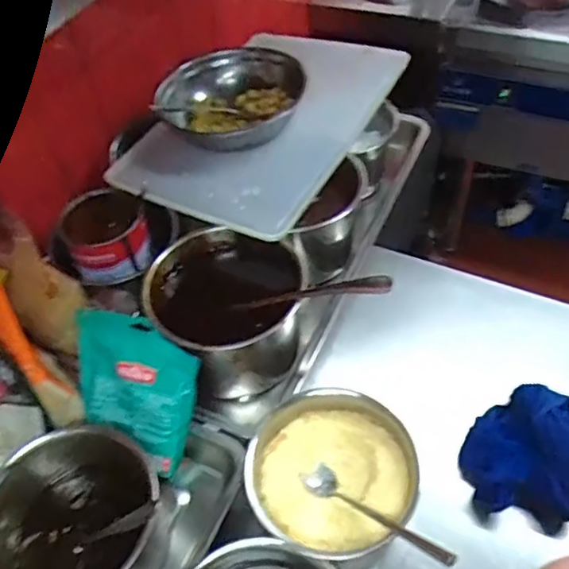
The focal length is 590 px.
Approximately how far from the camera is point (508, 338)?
2.698ft

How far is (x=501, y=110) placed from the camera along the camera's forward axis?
1.394 metres

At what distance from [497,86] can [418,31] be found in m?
0.229

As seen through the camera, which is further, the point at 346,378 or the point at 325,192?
the point at 346,378

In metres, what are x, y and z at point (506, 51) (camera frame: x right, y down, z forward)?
(0.475, -0.498, 1.257)

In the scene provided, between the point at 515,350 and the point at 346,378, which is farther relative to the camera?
the point at 346,378

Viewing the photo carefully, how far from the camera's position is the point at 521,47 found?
1239 mm

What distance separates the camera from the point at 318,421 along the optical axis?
61.2 cm

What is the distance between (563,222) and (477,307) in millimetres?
1171

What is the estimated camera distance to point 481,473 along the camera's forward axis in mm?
597

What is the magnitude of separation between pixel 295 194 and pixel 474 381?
39.4cm

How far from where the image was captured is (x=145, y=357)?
587mm

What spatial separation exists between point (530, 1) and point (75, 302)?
1.290 meters

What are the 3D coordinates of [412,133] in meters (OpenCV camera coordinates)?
(0.206, -0.243, 0.943)

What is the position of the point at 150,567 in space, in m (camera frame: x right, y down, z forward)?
(-0.132, 0.280, 0.580)

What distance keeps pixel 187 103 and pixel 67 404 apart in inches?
17.56

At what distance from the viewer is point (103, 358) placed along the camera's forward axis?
60.1 centimetres

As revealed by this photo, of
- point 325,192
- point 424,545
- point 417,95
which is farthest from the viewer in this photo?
point 417,95

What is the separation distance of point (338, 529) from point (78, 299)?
36.7 cm

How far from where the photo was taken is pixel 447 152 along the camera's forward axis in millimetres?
1633

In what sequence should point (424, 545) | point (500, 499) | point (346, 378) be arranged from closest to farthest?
point (424, 545)
point (500, 499)
point (346, 378)

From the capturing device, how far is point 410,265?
83.2 centimetres
